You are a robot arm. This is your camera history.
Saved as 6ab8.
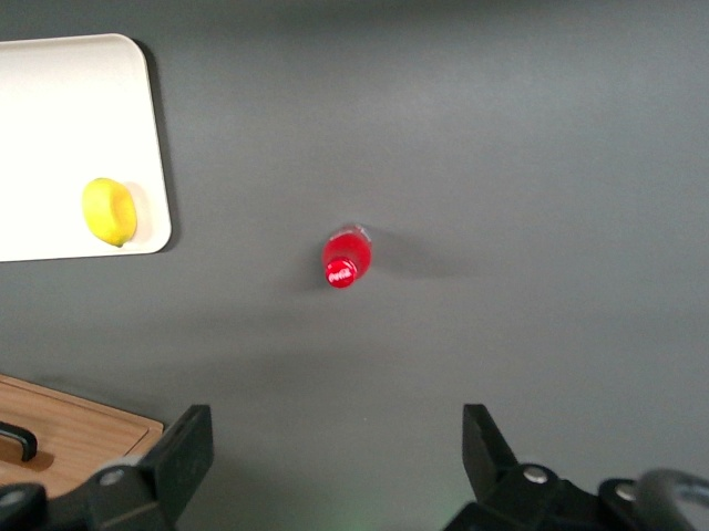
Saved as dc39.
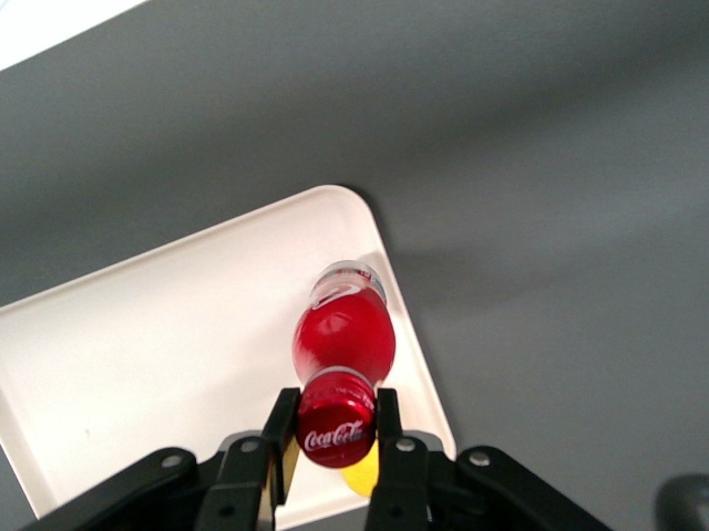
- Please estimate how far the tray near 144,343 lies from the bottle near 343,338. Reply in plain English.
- From the tray near 144,343 to the bottle near 343,338 it is 249mm.
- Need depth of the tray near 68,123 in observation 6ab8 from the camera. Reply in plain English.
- From where the picture was taken, the tray near 68,123 in observation 6ab8 is about 529mm away.
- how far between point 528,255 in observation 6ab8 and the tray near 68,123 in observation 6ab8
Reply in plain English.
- A straight line from point 528,255 in observation 6ab8 to the tray near 68,123 in observation 6ab8 would be 608mm long.
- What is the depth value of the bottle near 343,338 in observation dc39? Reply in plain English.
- The z-distance from the camera to the bottle near 343,338 in observation dc39 is 174mm.
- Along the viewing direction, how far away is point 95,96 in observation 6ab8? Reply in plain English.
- The z-distance from the camera to point 95,96 in observation 6ab8 is 522mm.
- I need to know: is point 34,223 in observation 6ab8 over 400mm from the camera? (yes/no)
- yes
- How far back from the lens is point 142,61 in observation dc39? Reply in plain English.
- The z-distance from the camera to point 142,61 in observation dc39 is 325mm.
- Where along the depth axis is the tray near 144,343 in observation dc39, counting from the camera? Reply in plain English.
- The tray near 144,343 in observation dc39 is at a depth of 351mm.
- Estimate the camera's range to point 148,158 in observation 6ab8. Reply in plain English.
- Point 148,158 in observation 6ab8 appears at a camera distance of 533mm.
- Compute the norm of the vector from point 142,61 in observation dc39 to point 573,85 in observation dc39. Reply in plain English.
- Point 142,61 in observation dc39 and point 573,85 in observation dc39 are 325mm apart.
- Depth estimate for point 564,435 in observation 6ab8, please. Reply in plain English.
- Looking through the camera, point 564,435 in observation 6ab8 is about 602mm away.
